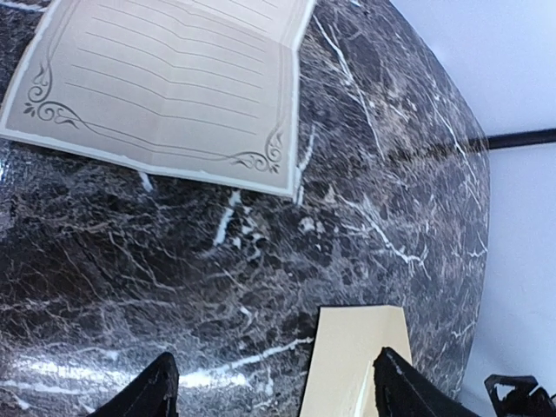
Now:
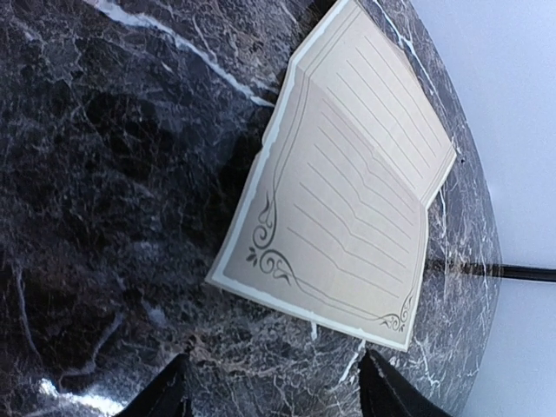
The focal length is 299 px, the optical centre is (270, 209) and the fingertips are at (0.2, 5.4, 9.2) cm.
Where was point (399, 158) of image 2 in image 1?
[228, 7]
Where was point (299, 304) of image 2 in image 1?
[97, 146]
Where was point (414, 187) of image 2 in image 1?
[263, 29]
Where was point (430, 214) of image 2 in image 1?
[313, 58]
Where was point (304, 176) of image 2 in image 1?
[83, 42]
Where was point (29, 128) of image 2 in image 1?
out of view
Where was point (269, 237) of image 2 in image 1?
[45, 93]
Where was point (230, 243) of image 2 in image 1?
[8, 104]
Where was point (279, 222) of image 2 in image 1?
[55, 80]
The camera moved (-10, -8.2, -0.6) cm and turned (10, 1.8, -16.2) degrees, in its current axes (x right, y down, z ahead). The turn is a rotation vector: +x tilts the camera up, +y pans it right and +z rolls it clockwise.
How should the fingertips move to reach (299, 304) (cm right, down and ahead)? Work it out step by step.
Match in image 1: (97, 146)
Lens distortion: too large to triangulate
Depth ≈ 14.4 cm
Right of the camera = (x − centre x) × depth ÷ focal length = (299 − 270) × 14.4 ÷ 299 = 1.4 cm
Down from the camera = (y − centre y) × depth ÷ focal length = (304 − 209) × 14.4 ÷ 299 = 4.6 cm
From the fingertips = (right, down, depth) − fingertips = (1.4, 4.6, 14.4) − (0.2, 5.4, 9.2) = (1.2, -0.8, 5.2) cm
If I closed now, would that point be between the fingertips? no
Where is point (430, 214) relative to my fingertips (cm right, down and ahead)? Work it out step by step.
Match in image 1: (313, 58)
Lens distortion: too large to triangulate
Depth ≈ 27.3 cm
Right of the camera ≈ 16.2 cm
Down from the camera ≈ 0.4 cm
From the fingertips = (right, down, depth) − fingertips = (16.2, 0.4, 27.3) − (0.2, 5.4, 9.2) = (16.0, -5.0, 18.1) cm
If I closed now, would that point be between the fingertips? no
